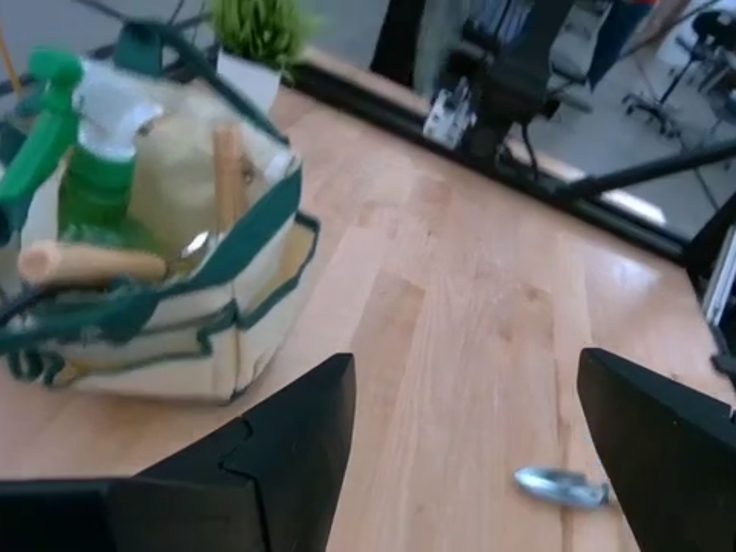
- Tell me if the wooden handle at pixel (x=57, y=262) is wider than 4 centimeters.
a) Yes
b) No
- b
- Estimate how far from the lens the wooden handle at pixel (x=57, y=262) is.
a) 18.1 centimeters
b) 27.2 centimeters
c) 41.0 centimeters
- a
